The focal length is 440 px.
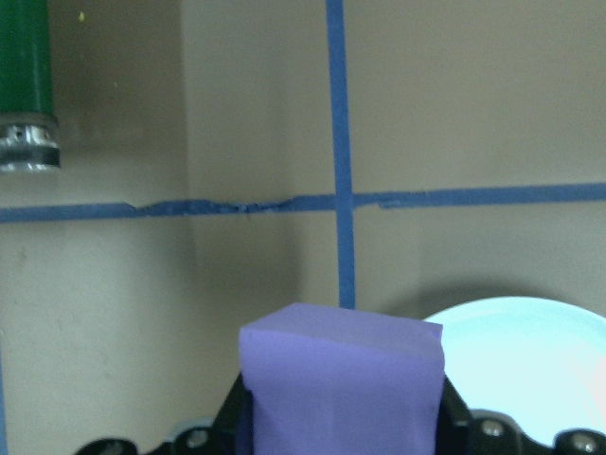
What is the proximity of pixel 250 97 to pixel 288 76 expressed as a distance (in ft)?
0.089

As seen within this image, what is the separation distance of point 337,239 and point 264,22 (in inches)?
5.57

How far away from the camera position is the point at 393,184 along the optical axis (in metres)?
0.273

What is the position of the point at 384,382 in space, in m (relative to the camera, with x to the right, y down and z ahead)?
(0.023, 0.046, 0.130)

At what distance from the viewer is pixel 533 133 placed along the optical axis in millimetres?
262

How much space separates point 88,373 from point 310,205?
184 mm

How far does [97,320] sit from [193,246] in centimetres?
8.0

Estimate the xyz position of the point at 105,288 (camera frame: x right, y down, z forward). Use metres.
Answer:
(-0.131, 0.040, 0.284)

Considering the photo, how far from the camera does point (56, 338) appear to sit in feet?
0.955

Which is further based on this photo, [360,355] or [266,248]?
[266,248]

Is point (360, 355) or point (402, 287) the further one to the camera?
point (402, 287)

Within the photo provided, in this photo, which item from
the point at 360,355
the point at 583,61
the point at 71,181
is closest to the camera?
the point at 360,355

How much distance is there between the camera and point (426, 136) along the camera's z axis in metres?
0.269

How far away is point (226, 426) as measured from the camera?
0.378 feet

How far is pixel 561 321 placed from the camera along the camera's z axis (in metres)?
0.259

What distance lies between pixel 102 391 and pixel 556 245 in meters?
0.303

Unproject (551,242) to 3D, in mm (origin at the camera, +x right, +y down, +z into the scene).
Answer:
(148, 9, 265)

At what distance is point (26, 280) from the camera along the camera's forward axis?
291 millimetres

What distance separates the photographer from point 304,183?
10.85 inches

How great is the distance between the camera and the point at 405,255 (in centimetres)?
27.5

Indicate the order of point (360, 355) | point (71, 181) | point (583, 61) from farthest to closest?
point (71, 181)
point (583, 61)
point (360, 355)

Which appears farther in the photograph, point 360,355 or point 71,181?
point 71,181

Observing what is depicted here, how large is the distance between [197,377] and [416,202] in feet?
0.589
